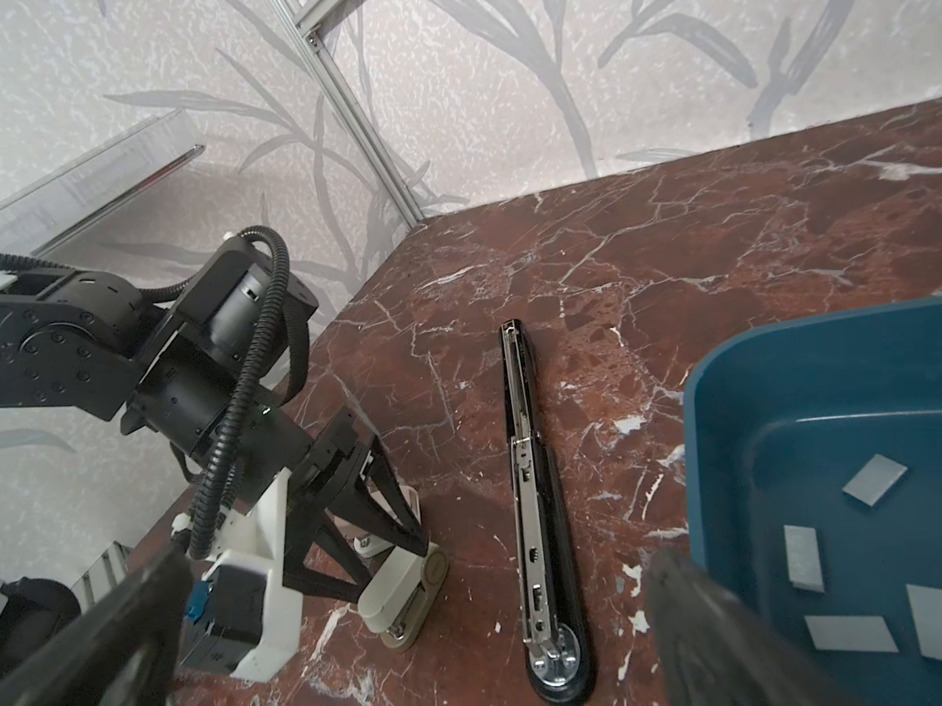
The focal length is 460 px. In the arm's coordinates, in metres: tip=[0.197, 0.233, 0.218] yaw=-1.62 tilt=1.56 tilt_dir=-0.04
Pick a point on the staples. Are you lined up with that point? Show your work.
Staples: at (874, 480)
Spot straight below the gripper: below the picture
Gap right in the picture ≈ 0.149 m
Gap up in the picture ≈ 0.101 m
Picture right, in the arm's axes = (cos(yaw), sin(yaw)) = (cos(-1.62), sin(-1.62)) = (-0.049, -0.999)
Picture up, in the arm's axes = (-sin(yaw), cos(yaw)) = (0.999, -0.049)
Move = gap right × picture right + gap up × picture up = 0.149 × (-0.049, -0.999) + 0.101 × (0.999, -0.049) = (0.094, -0.154) m
New position = tip + move = (0.197, 0.233) + (0.094, -0.154) = (0.291, 0.079) m
Distance to move = √(0.094² + (-0.154)²) = 0.180 m
Lined up (within 0.02 m)? 0.180 ≥ 0.02, so no
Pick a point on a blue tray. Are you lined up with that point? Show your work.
Blue tray: at (867, 354)
Spot straight below the gripper: below the picture
Gap right in the picture ≈ 0.180 m
Gap up in the picture ≈ 0.137 m
Picture right, in the arm's axes = (cos(yaw), sin(yaw)) = (cos(-1.62), sin(-1.62)) = (-0.049, -0.999)
Picture up, in the arm's axes = (-sin(yaw), cos(yaw)) = (0.999, -0.049)
Move = gap right × picture right + gap up × picture up = 0.180 × (-0.049, -0.999) + 0.137 × (0.999, -0.049) = (0.128, -0.187) m
New position = tip + move = (0.197, 0.233) + (0.128, -0.187) = (0.325, 0.046) m
Distance to move = √(0.128² + (-0.187)²) = 0.227 m
Lined up (within 0.02 m)? 0.227 ≥ 0.02, so no
